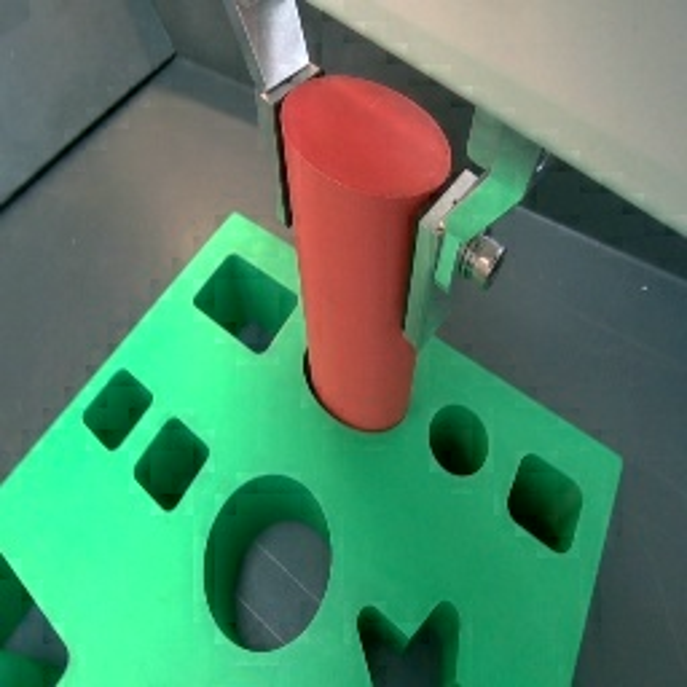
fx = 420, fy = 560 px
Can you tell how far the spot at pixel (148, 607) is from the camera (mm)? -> Maybe 165 millimetres.
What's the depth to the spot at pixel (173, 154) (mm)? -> I'd say 370 millimetres.
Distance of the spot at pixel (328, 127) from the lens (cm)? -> Looks like 12.4 centimetres.
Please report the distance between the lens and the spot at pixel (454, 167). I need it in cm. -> 33.4 centimetres or so.
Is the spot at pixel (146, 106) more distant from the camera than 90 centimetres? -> no
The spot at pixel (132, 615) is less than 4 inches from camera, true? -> no
